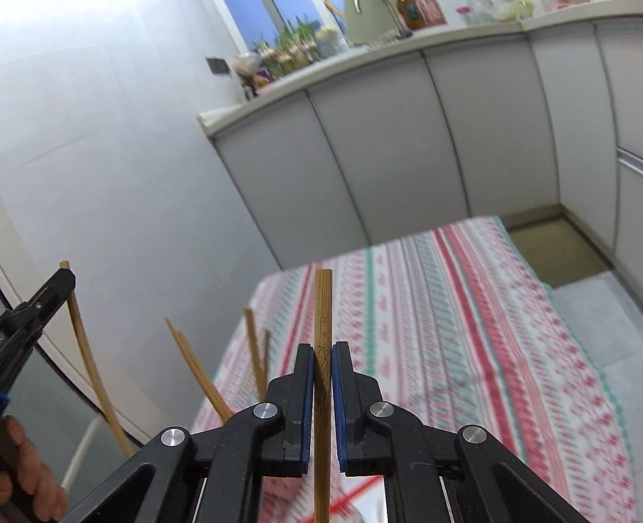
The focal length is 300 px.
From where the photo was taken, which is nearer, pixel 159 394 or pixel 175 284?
pixel 159 394

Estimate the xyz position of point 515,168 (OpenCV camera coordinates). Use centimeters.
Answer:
(67.8, -36.2, 85.4)

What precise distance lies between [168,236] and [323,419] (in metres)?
0.766

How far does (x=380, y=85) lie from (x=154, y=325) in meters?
0.930

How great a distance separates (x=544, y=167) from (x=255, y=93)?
129.5cm

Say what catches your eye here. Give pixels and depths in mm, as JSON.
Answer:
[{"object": "white wall", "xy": [101, 161], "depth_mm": 539}, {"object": "striped red-green cloth", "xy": [462, 322], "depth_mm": 408}]

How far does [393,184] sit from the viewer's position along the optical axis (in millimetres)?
979

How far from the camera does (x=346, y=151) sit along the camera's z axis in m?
0.940

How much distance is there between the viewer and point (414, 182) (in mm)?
961

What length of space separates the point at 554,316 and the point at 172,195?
3.008ft

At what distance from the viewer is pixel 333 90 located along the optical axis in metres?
0.828

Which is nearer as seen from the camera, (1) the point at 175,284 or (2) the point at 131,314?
(2) the point at 131,314

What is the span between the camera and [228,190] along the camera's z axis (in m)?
1.024

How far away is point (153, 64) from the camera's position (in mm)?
712

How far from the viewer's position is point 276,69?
124.5 centimetres

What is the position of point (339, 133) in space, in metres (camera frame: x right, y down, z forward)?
(0.052, -0.449, 0.908)

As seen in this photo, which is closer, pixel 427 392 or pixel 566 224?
pixel 427 392

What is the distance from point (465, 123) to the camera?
81.2cm
